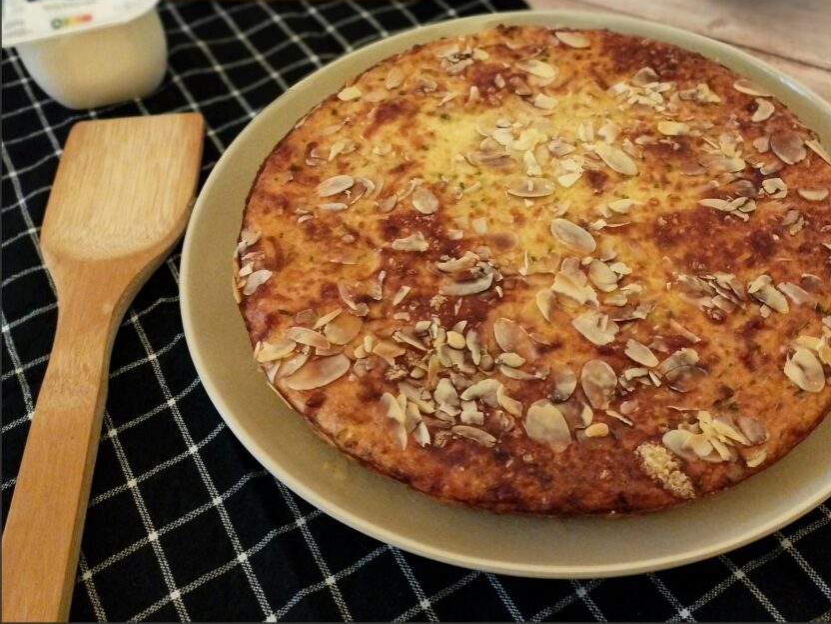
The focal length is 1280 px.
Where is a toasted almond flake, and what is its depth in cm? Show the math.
Pixel: (318, 372)
Edge pixels: (287, 384), (350, 360)
Size in pixels = √((350 − 287)² + (384 − 360)²) = 67 px
Real size ≈ 2.4 cm
Distance = focal length × real size ÷ size in pixels = 1280 × 2.4 ÷ 67 = 45.9 cm
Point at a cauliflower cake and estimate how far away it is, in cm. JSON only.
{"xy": [555, 272], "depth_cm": 48.0}
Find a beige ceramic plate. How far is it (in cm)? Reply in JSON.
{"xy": [554, 534], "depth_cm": 43.8}
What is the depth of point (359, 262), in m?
0.49
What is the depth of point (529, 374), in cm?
45.3
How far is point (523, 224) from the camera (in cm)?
49.5
